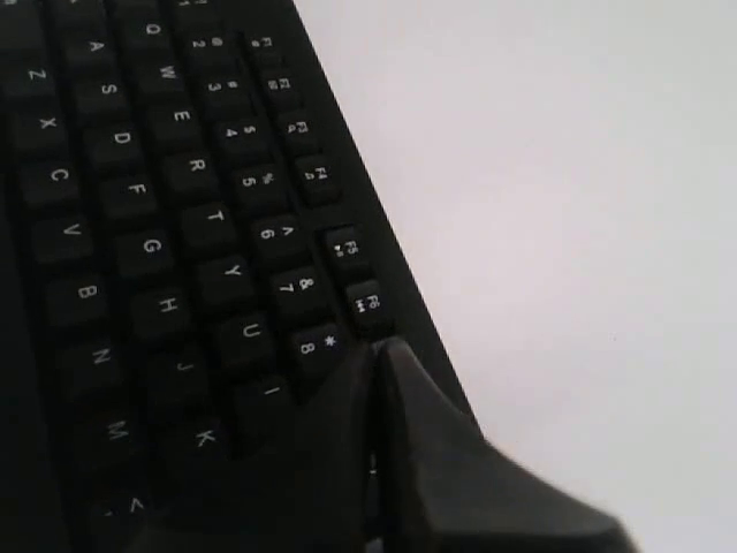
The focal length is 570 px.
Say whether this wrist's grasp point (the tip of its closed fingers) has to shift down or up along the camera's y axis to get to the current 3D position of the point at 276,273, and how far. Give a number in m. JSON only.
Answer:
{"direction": "up", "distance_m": 0.028}

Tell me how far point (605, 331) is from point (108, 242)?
177 mm

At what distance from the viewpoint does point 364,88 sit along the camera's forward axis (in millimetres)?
235

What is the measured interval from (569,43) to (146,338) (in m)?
0.24

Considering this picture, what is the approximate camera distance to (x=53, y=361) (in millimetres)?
146

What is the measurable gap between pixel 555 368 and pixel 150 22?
18.7 centimetres

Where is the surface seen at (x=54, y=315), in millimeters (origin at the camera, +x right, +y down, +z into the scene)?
(-81, 16, 149)

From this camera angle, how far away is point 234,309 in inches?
6.41

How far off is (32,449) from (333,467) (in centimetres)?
10.3

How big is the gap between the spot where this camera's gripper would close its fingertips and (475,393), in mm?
81

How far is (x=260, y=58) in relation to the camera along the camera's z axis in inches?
8.01

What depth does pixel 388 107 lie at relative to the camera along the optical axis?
0.768 ft

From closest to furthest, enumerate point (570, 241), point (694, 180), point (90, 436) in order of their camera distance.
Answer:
point (90, 436) < point (570, 241) < point (694, 180)

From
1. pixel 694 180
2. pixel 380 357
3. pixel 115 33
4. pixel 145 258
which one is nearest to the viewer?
pixel 380 357

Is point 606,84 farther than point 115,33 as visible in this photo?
Yes

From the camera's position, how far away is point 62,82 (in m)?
0.18

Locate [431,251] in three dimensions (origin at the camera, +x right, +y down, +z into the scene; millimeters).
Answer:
(24, -1, 211)

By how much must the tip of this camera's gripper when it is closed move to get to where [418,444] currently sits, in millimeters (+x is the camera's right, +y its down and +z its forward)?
(5, -8, -44)

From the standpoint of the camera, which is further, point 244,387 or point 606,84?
point 606,84

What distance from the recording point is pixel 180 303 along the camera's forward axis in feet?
0.52

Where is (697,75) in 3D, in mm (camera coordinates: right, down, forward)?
(176, -95, 307)

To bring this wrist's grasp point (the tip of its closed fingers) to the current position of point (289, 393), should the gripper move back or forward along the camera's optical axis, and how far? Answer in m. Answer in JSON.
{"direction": "forward", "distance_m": 0.035}

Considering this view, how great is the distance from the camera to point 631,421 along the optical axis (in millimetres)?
206

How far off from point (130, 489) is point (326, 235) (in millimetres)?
87

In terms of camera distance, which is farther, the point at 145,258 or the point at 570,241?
the point at 570,241

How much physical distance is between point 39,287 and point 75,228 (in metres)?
0.02

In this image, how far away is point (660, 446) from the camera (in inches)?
8.07
